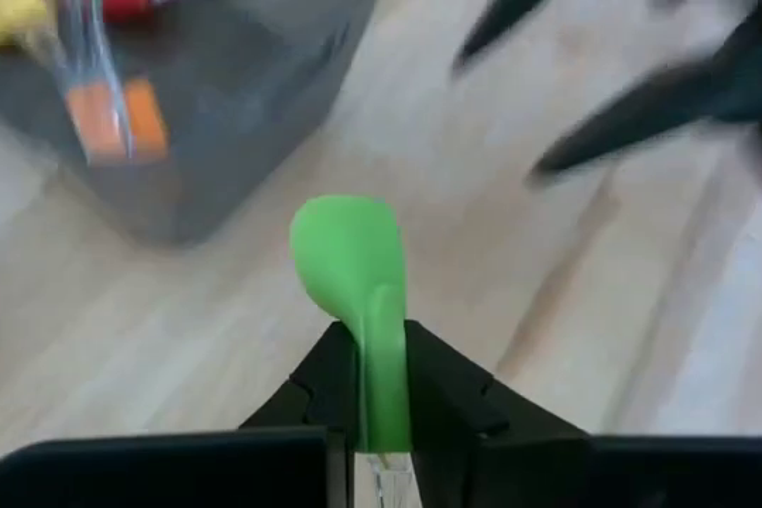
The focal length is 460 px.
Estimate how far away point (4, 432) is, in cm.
14.9
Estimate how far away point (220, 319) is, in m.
0.172
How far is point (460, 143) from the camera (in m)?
0.217
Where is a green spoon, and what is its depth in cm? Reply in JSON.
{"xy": [346, 237], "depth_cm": 10.1}
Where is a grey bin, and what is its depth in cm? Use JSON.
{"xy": [242, 61], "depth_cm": 21.4}
